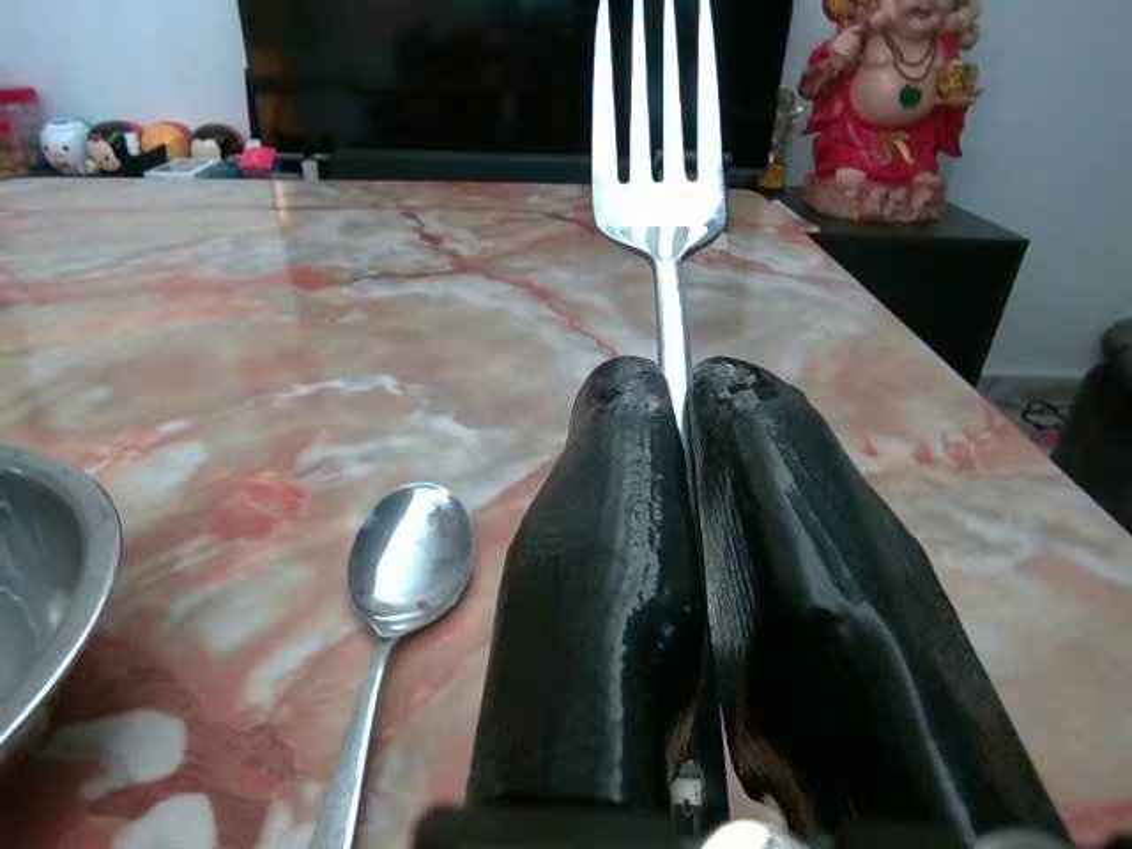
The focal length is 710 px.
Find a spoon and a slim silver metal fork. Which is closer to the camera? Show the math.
Spoon: pixel (411, 556), depth ≈ 20.6 cm
Slim silver metal fork: pixel (662, 220), depth ≈ 13.0 cm
Comparison: 13.0 < 20.6
Answer: slim silver metal fork
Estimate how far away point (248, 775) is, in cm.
16.6
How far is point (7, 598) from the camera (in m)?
0.187
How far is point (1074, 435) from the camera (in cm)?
100.7
